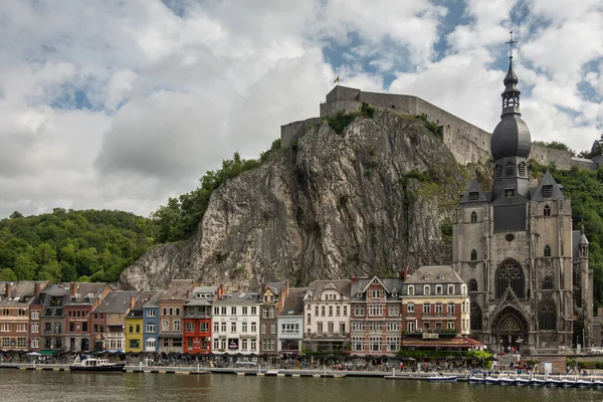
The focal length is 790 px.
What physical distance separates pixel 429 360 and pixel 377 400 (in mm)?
22470

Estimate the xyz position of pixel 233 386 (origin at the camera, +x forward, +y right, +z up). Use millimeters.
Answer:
(66938, -5718, -15630)

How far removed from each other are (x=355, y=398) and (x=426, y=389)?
8928 millimetres

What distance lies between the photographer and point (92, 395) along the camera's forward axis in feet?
200

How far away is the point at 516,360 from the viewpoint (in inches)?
3132

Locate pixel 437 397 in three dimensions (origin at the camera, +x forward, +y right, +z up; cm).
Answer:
(5897, 1011, -1459)

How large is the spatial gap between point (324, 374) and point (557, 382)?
819 inches

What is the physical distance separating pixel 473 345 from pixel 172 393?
31902 mm

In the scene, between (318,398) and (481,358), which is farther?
(481,358)

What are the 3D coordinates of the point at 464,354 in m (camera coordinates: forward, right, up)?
(77.44, 15.93, -14.95)

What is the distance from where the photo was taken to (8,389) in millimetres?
64438

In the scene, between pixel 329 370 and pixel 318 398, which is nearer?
pixel 318 398

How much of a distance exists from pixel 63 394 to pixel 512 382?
123 feet

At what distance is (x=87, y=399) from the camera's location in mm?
58625

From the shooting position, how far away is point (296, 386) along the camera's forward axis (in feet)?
217

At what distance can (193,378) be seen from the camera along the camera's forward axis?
74.3 m

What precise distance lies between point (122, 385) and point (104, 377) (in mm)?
9010

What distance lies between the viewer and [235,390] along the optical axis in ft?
210

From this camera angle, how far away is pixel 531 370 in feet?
244

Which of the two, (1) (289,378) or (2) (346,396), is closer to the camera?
(2) (346,396)

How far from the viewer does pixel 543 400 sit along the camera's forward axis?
5822 centimetres
